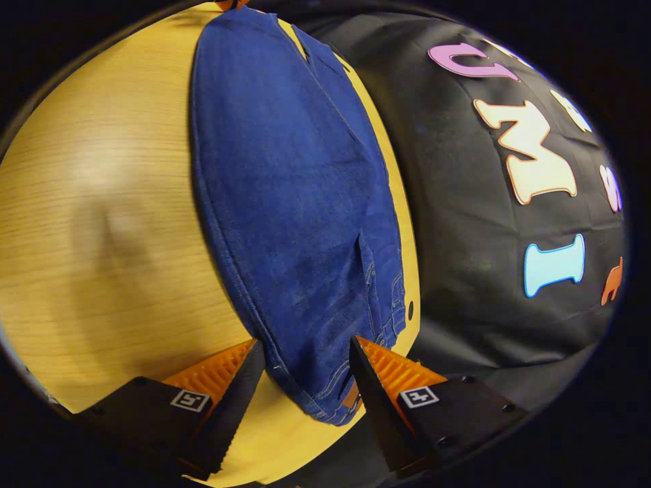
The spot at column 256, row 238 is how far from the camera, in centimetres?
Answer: 12.8 centimetres.
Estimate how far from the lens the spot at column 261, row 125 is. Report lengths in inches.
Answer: Roughly 5.2 inches.
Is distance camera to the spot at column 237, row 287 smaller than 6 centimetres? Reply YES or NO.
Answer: NO
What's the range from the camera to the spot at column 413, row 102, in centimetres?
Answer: Close to 47.8 centimetres.
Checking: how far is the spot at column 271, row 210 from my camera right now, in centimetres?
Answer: 13.9 centimetres.
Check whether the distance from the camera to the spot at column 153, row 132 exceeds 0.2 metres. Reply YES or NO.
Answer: NO
